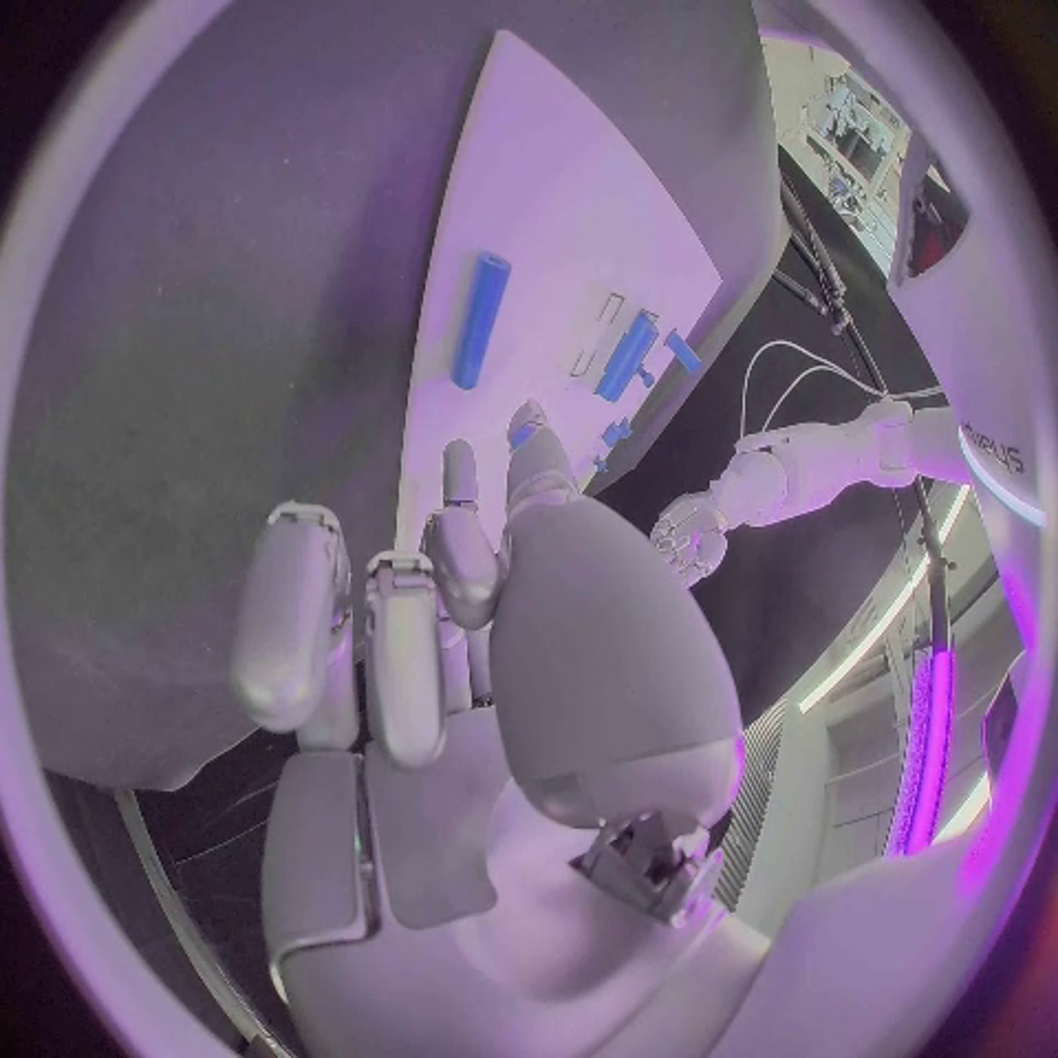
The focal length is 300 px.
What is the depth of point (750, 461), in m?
0.359
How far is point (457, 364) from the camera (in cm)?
12.5
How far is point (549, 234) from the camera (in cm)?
11.3
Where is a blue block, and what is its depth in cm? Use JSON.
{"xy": [490, 274], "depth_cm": 9.9}
